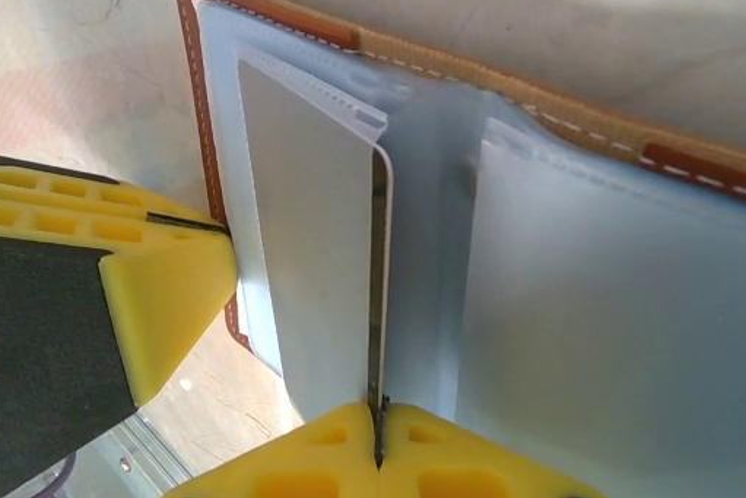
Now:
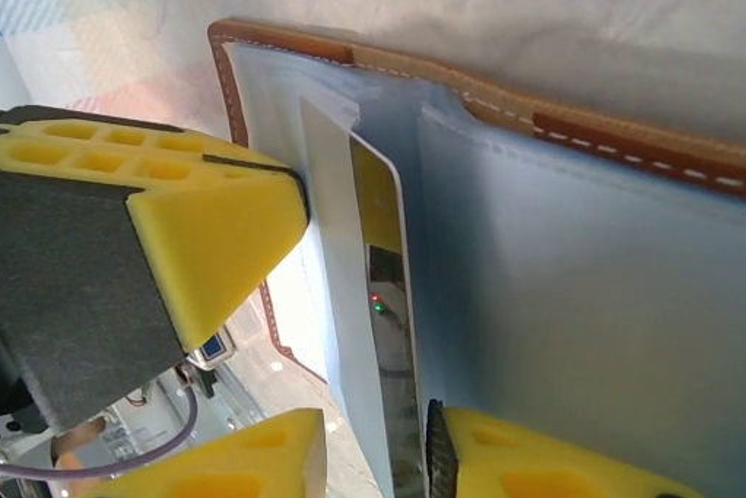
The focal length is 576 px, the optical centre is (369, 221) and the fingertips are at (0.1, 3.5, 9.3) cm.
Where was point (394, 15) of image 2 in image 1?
[496, 22]
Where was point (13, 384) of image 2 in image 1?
out of view
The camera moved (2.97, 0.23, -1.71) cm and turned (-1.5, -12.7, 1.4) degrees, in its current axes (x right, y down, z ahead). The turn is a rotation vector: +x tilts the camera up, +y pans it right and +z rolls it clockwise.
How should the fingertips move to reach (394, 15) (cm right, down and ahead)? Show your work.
In image 1: (496, 22)
Lens distortion: small
Without the rotation = (496, 22) rotated by (1.5, 12.7, -1.4) degrees = (636, -16)
Shift in x = 636 - 394 = 242 px
Pixels from centre = 636 - 369 = 267 px
Depth = (focal length × move right - pixels from centre × move ahead) / shift = (576 × 2.97 - 267 × (-1.71)) / 242 = (1710.72 - (-456.57)) / 242 = 2167.29 / 242 = 9.0 cm
Right of the camera = (x - centre x) × depth / focal length = (394 - 369) × 9.0 / 576 = 0.4 cm
Down from the camera = (y - centre y) × depth / focal length = (15 - 221) × 9.0 / 576 = -3.2 cm
From the fingertips = (right, down, depth) - fingertips = (0.4, -3.2, 9.0) - (0.1, 3.5, 9.3) = (0.3, -6.7, -0.3) cm
Would the fingertips close on that exact spot? no
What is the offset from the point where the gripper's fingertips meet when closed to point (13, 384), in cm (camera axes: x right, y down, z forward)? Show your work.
In image 1: out of view, so can't triangulate
Estimated depth ≈ 12.3 cm
Right of the camera = (x - centre x) × depth / focal length = (13 - 369) × 12.3 / 576 = -7.6 cm
Down from the camera = (y - centre y) × depth / focal length = (384 - 221) × 12.3 / 576 = 3.5 cm
From the fingertips = (right, down, depth) - fingertips = (-7.6, 3.5, 12.3) - (0.1, 3.5, 9.3) = (-7.7, 0.0, 3.0) cm
Would the fingertips close on that exact spot? no
